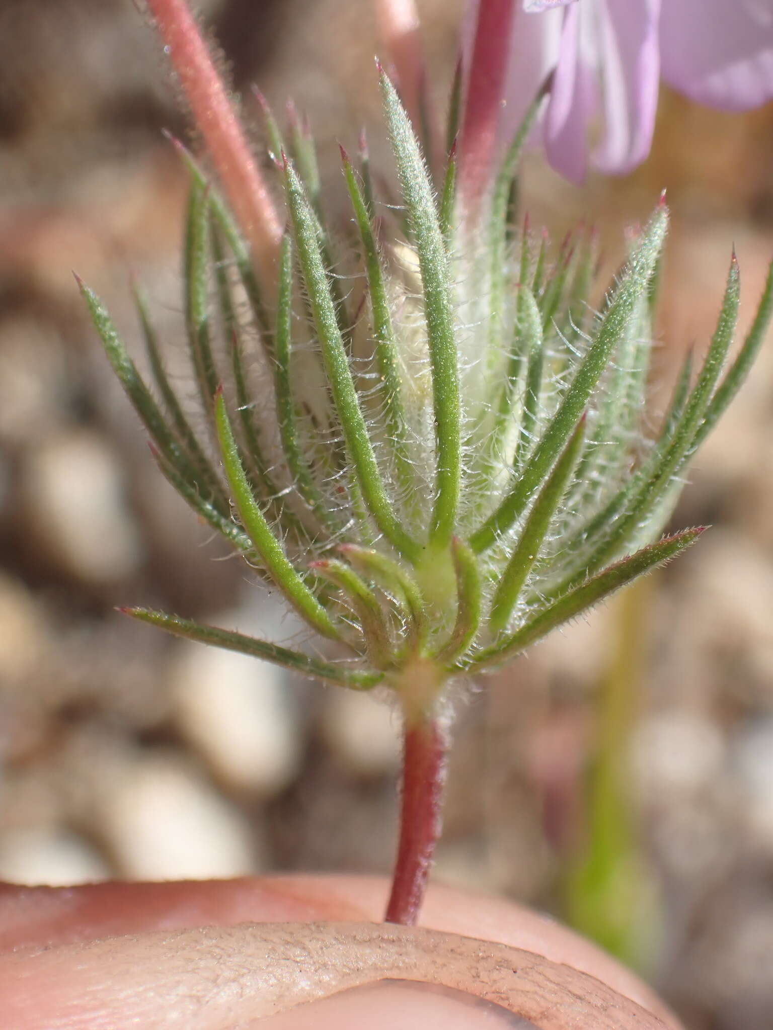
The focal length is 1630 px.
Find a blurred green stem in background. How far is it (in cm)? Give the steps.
Position in the image: (609, 805)
Endpoints: (609, 951), (640, 580)
Apparent size = √((640 − 609)² + (951 − 580)²) = 372 px
True size ≈ 1.5 cm
Depth = focal length × true size ÷ apparent size = 1630 × 1.5 ÷ 372 = 6.6 cm
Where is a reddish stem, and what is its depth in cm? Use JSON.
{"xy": [417, 818], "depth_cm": 3.6}
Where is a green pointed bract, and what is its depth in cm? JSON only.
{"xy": [434, 311], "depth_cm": 3.3}
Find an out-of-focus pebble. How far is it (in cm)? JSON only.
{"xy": [237, 714], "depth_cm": 7.6}
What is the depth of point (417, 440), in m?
0.04
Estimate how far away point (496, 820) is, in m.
0.08
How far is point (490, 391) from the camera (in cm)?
3.7
